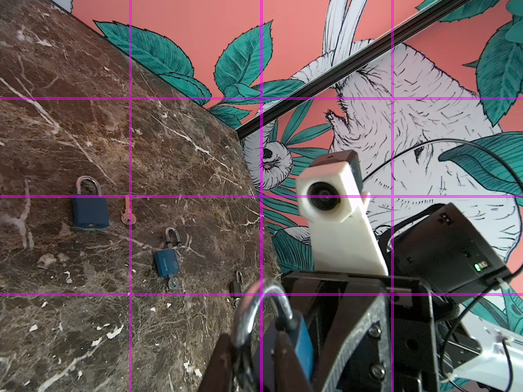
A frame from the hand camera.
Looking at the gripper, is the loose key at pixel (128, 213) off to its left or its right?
left
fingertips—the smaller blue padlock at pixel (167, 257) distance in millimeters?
319
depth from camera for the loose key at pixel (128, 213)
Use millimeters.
367
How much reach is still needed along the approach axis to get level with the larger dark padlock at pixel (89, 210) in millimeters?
211
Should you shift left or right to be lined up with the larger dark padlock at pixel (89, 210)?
left
